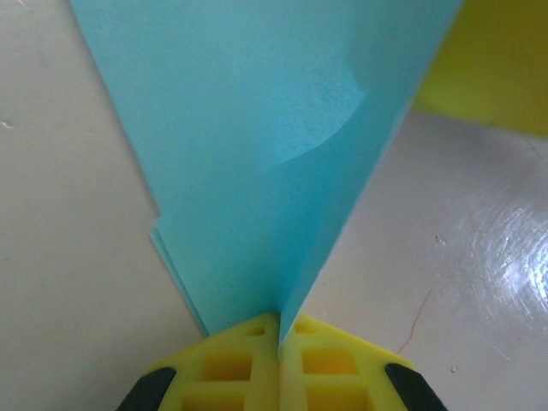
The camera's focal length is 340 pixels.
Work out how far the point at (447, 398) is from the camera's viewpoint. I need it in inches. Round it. 5 in.
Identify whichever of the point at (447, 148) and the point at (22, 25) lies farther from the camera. The point at (447, 148).
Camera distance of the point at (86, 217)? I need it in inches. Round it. 3 in.
